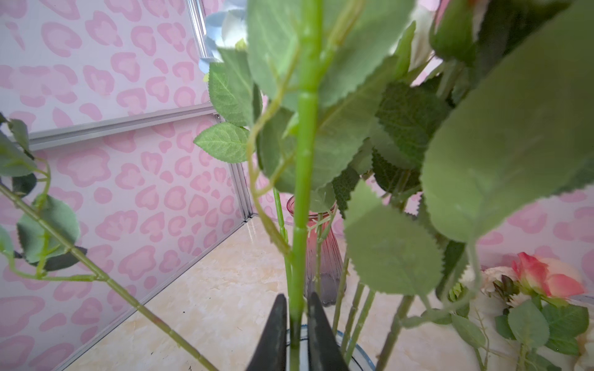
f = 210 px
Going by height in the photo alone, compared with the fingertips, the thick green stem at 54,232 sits higher.
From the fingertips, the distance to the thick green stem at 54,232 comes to 14.7 cm.
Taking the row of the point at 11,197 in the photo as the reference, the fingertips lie below it.
